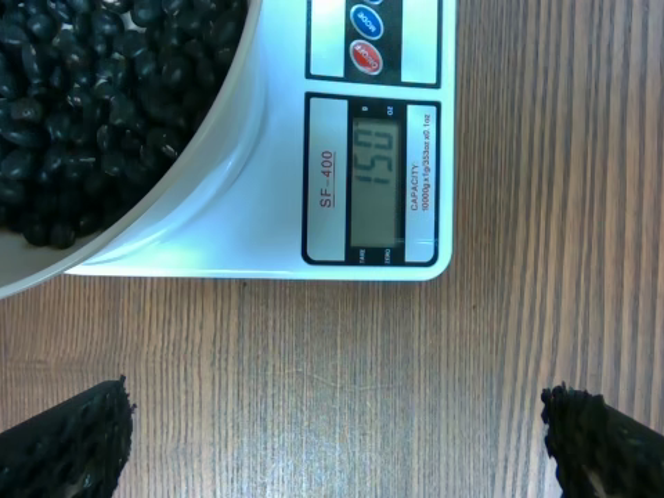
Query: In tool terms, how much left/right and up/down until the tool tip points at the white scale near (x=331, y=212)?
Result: 0.7 cm left and 0.7 cm up, roughly.
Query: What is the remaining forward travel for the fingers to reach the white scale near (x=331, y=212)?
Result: The white scale near (x=331, y=212): 9.6 cm.
